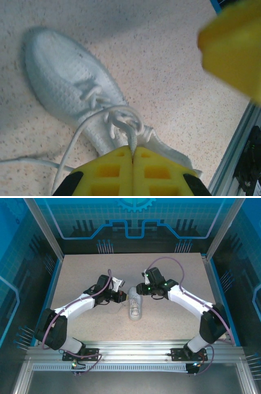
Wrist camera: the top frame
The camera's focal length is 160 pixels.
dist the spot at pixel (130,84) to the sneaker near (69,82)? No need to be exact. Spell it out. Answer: Eleven centimetres
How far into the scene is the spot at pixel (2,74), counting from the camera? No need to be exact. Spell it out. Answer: Seventeen centimetres
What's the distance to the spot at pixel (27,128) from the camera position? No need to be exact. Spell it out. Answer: Eighteen centimetres
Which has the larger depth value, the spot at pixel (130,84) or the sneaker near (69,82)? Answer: The spot at pixel (130,84)
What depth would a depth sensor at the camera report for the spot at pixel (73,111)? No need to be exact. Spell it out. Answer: Seventeen centimetres
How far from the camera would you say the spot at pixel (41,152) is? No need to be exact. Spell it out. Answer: Eighteen centimetres
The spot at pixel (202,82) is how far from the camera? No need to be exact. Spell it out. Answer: Thirty-eight centimetres
